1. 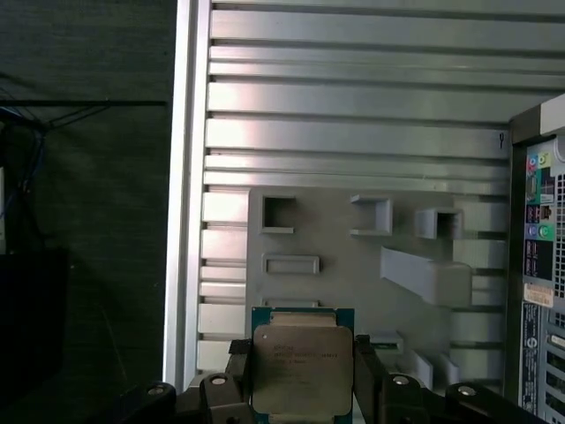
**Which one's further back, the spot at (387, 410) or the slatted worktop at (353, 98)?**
slatted worktop at (353, 98)

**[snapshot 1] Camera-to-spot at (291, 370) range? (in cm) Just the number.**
14.9

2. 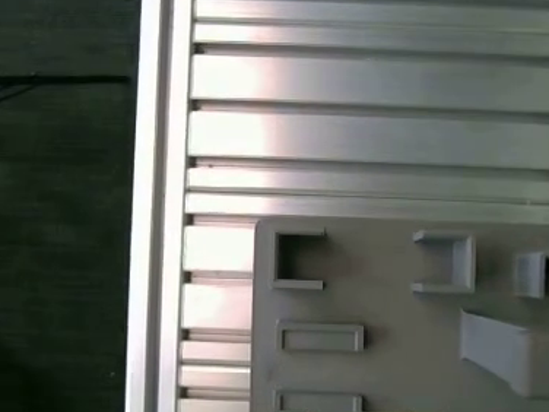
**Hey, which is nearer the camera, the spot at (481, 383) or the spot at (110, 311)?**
spot at (481, 383)

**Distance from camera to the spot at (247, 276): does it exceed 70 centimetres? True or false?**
False.

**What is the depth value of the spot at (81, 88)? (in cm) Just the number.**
133.9

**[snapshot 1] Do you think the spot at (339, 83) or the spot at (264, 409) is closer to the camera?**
spot at (264, 409)

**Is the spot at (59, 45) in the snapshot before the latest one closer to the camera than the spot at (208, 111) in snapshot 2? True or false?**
False.

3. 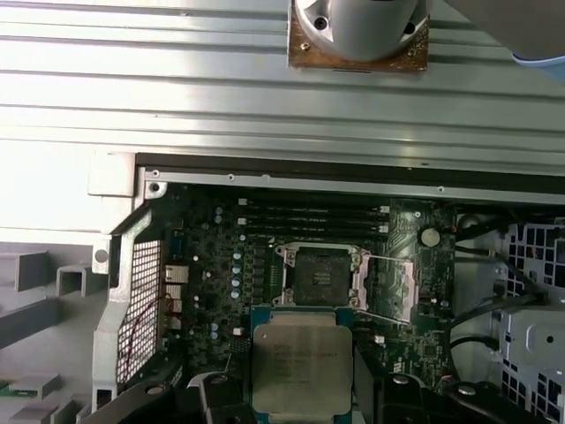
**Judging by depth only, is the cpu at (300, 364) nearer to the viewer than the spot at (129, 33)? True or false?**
True.

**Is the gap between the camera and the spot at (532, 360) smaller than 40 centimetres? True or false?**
True.

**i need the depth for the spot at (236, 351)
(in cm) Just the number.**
14.1

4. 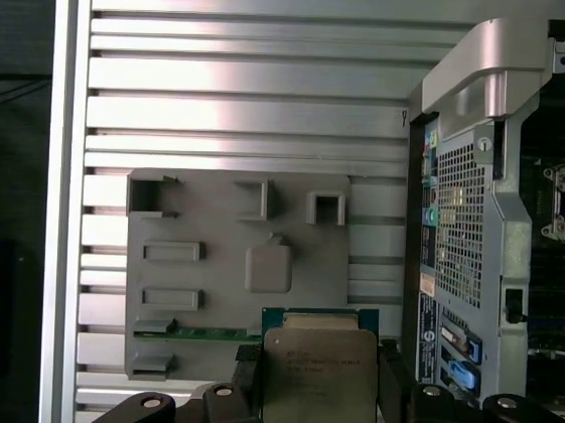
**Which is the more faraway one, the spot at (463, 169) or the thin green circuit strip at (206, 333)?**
thin green circuit strip at (206, 333)

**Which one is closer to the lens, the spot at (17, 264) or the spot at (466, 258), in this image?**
spot at (466, 258)

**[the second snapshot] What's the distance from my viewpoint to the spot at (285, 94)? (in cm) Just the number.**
41.4

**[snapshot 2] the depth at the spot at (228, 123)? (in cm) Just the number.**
41.5

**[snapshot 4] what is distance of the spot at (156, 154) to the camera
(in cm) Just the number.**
40.7

